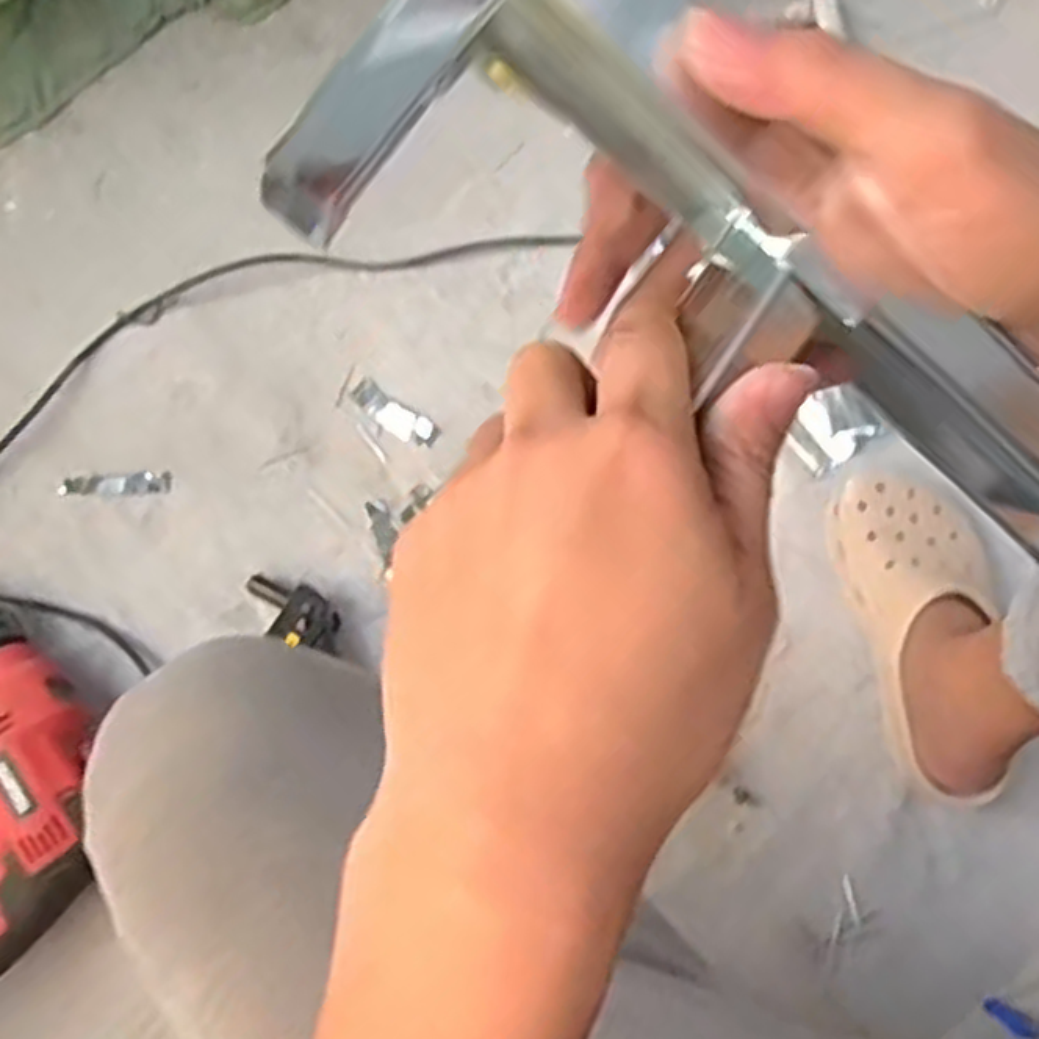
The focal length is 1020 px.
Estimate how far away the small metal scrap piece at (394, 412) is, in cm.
86.3
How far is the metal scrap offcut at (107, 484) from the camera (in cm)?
83.2
